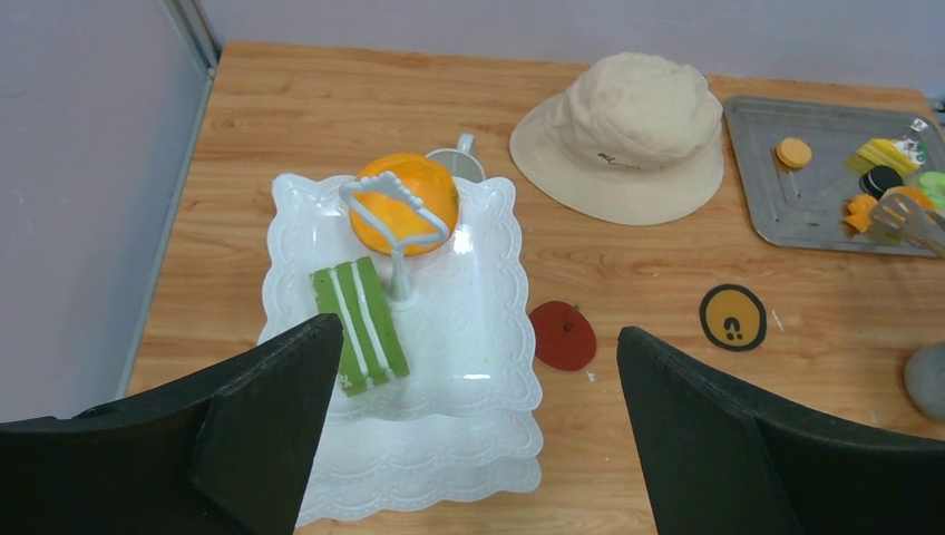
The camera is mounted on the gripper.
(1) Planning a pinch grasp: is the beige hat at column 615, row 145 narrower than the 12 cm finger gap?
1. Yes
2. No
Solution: 2
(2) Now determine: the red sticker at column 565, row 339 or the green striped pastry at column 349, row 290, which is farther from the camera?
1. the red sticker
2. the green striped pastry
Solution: 1
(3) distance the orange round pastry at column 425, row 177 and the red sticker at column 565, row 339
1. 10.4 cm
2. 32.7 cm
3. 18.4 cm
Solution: 2
